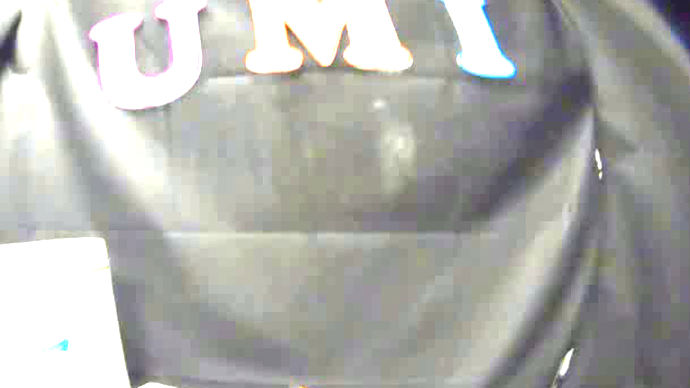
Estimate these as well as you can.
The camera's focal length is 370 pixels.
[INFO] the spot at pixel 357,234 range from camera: 0.780 meters.
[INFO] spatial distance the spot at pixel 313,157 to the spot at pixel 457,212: 0.344 meters.
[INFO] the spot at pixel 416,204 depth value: 0.798 meters.
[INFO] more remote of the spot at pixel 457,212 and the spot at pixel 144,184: The spot at pixel 457,212.
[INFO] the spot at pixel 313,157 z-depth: 0.765 meters.
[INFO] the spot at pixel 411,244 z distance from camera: 0.796 meters.
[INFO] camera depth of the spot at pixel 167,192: 0.722 meters.
